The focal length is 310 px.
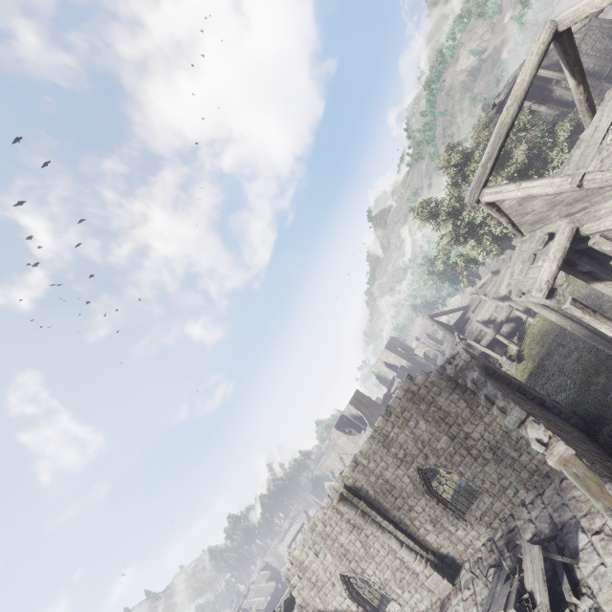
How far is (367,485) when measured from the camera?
1658 cm

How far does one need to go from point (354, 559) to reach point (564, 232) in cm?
1897

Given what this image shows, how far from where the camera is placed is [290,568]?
736 inches

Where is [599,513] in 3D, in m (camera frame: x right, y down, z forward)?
(9.72, 6.87, 10.15)

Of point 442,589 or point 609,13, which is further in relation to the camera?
point 609,13

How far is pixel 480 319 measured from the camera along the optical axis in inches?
1041

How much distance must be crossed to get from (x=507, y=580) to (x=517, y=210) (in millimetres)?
13855

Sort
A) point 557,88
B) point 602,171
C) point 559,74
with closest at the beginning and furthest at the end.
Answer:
1. point 602,171
2. point 559,74
3. point 557,88

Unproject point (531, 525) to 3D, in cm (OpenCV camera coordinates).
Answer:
(926, 903, 1259)

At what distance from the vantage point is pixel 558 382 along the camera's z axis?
1702 centimetres

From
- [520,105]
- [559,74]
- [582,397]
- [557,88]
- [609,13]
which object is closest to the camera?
[520,105]

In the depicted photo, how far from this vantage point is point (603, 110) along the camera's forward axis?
667 centimetres

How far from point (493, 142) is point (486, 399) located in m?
9.19

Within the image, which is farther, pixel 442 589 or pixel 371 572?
pixel 371 572

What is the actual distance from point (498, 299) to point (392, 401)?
1523cm

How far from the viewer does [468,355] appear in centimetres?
1402

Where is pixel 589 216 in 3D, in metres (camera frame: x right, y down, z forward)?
(7.59, -2.39, 8.19)

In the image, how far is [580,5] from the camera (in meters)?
7.94

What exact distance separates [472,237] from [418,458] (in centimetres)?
1528

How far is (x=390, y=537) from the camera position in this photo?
1584 cm

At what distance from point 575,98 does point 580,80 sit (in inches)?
31.9

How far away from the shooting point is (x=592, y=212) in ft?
26.0

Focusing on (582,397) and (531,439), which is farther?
(582,397)
